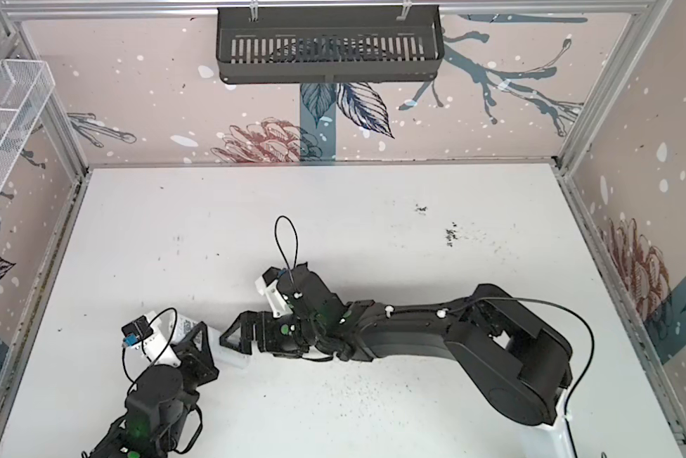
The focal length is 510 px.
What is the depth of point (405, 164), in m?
1.28
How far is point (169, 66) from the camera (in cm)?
109.9
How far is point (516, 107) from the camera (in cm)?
117.9
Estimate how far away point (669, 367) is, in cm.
94.0
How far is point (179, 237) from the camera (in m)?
1.12
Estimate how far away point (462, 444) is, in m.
0.83
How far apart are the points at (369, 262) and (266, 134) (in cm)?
40.8
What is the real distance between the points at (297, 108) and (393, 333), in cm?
68.0
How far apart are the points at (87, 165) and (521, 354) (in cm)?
111.1
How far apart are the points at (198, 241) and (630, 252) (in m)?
0.90
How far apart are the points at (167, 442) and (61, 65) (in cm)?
81.7
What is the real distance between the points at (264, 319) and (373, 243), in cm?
35.3
